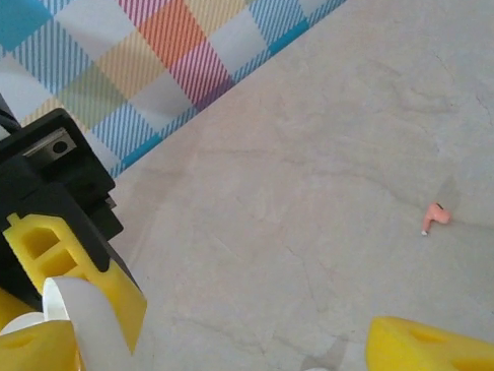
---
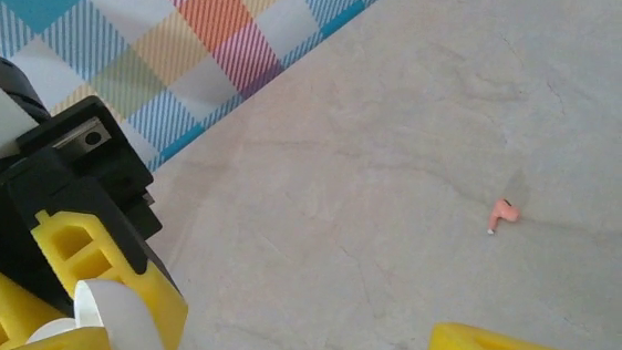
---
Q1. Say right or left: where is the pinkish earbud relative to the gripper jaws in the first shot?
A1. right

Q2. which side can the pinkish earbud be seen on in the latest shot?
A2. right

